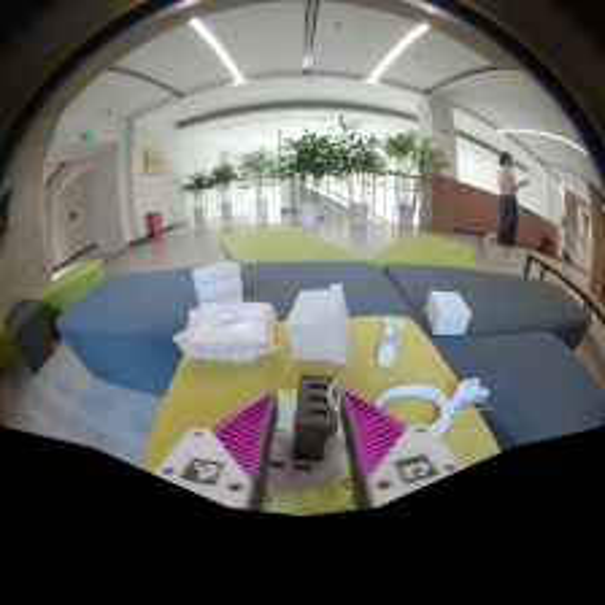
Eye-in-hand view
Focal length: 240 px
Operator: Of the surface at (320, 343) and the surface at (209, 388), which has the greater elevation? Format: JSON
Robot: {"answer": "surface at (320, 343)"}
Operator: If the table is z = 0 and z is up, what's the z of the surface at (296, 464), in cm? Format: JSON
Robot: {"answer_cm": 5.1}
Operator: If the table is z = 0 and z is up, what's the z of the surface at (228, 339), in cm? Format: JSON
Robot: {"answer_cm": 3.9}
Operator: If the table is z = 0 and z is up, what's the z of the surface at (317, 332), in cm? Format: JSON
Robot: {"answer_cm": 5.4}
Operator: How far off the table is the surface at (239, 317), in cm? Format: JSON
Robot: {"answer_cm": 4.2}
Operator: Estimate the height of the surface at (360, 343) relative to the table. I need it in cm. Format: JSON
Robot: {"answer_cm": 0.0}
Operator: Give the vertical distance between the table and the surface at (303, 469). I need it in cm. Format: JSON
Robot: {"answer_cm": 5.1}
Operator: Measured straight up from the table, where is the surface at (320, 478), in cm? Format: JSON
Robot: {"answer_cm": 5.0}
